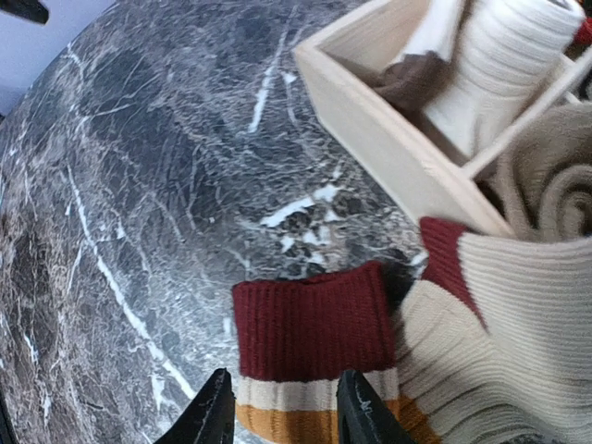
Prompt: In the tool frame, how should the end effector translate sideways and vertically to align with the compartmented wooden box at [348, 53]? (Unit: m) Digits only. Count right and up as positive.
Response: [0.024, 0.100]

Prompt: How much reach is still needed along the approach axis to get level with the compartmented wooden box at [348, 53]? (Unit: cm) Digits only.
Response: 7.2

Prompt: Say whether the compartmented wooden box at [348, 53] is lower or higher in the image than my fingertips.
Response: higher

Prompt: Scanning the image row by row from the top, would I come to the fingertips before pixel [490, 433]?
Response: yes

